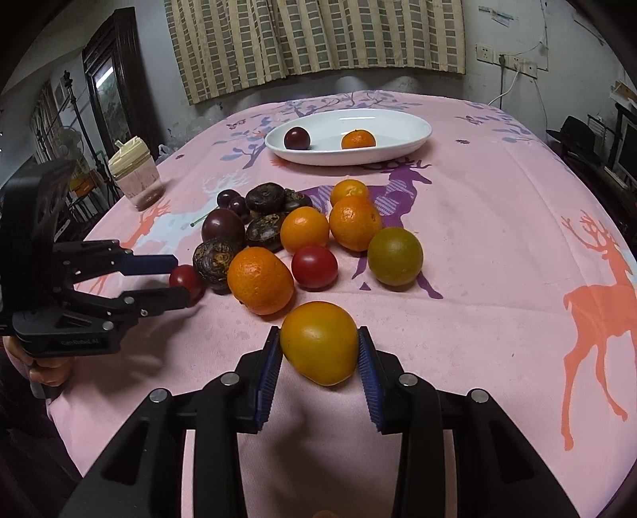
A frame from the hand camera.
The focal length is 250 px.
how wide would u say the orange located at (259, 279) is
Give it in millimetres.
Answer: I'd put it at 44 millimetres.
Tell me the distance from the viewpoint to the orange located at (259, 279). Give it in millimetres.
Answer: About 140 millimetres from the camera.
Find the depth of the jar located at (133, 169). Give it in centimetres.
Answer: 29.3 centimetres.
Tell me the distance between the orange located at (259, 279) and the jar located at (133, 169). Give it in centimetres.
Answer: roughly 35.7 centimetres
